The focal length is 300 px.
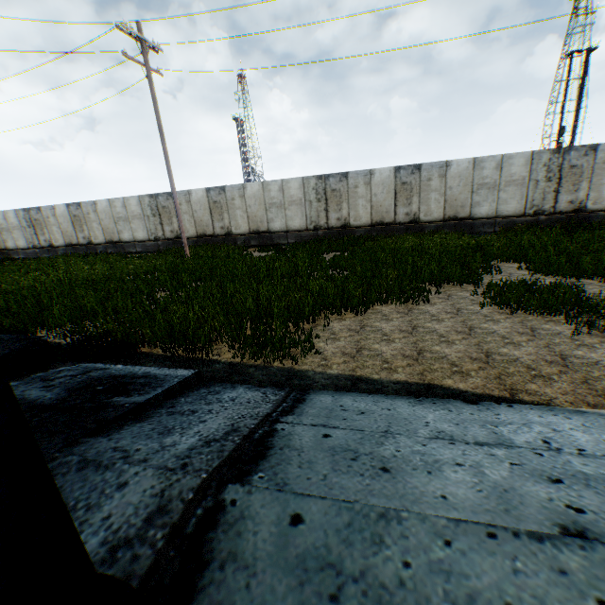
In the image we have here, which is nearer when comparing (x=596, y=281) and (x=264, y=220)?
(x=596, y=281)

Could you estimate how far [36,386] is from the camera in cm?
429

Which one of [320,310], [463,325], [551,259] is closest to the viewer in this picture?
[463,325]

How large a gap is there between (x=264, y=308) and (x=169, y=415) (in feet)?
12.6

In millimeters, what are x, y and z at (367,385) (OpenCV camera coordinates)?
(924, 1180, 4316)

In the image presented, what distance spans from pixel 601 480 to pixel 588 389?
220cm

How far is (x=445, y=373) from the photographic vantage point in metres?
4.41

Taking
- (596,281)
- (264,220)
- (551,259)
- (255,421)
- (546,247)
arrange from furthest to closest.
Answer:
1. (264,220)
2. (546,247)
3. (551,259)
4. (596,281)
5. (255,421)

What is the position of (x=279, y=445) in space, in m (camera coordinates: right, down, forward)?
(-0.21, 1.29, 2.73)

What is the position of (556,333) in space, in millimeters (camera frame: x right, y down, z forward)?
(4418, 535, 5266)

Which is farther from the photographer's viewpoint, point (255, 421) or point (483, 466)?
point (255, 421)

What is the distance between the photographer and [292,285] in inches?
354

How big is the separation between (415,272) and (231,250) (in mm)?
9848

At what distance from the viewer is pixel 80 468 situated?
2451mm

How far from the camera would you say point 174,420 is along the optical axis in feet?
10.9

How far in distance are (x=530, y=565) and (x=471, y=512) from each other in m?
0.34

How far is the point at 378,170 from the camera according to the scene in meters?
15.8

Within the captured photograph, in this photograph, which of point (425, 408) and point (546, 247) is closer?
point (425, 408)

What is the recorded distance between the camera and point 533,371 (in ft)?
14.0

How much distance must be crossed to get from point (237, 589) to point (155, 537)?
64 cm

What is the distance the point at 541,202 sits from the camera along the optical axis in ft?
47.9

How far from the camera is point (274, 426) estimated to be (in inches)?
123

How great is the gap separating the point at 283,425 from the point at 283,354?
6.89 feet
